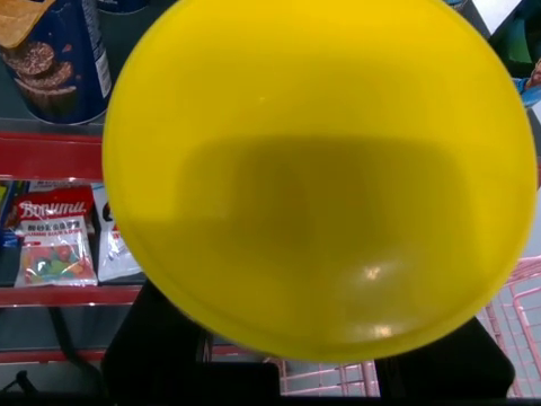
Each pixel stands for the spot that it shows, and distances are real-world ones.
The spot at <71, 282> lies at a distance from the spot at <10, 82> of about 42.9 cm.
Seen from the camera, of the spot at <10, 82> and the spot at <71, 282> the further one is the spot at <71, 282>.
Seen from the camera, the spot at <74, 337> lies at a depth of 93.4 cm.
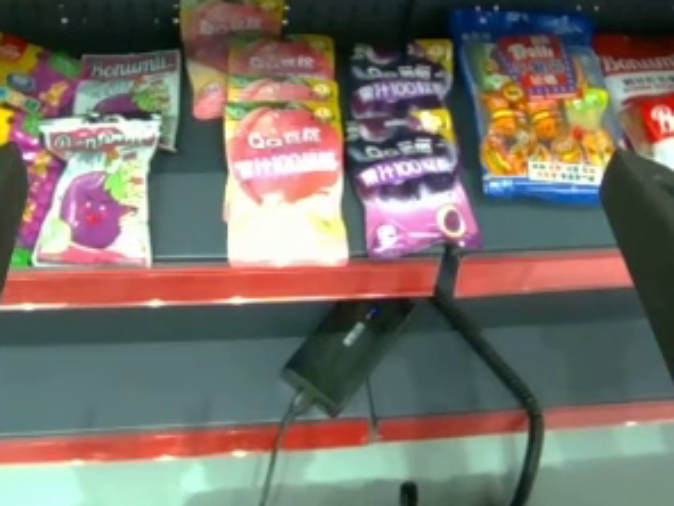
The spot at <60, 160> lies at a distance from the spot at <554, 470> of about 85.4 cm.
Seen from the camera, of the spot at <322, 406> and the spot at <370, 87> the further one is the spot at <322, 406>.
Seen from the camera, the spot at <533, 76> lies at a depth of 80.5 cm.
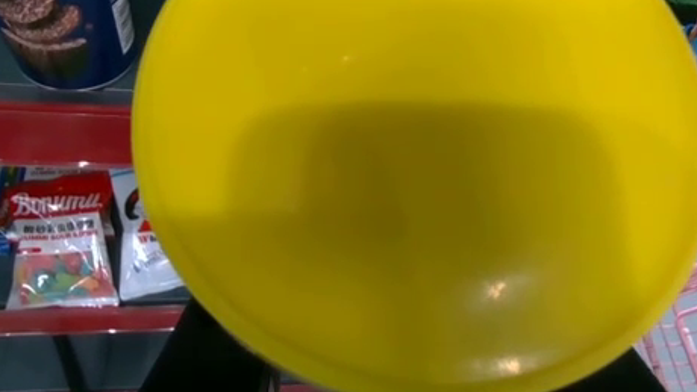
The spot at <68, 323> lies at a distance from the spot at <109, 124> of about 46.6 cm.
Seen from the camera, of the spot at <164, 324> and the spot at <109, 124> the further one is the spot at <164, 324>.
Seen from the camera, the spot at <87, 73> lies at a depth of 26.0 cm.
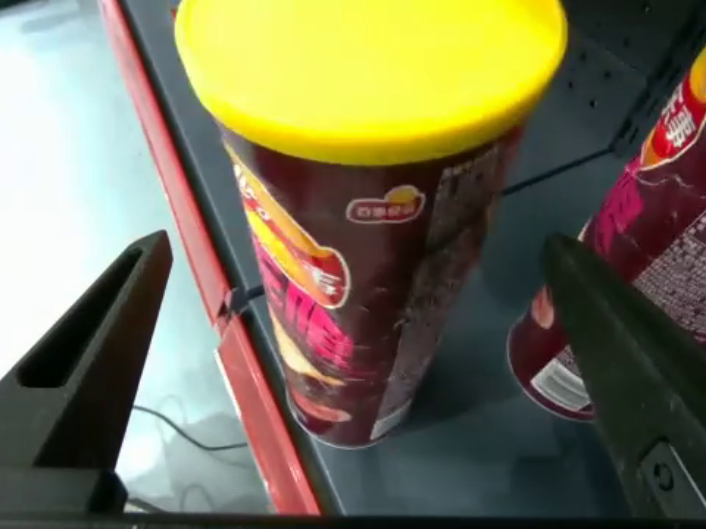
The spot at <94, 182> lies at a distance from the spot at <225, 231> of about 132.5 cm.
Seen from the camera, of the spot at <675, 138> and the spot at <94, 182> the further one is the spot at <94, 182>.
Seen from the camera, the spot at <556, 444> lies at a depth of 25.0 cm.
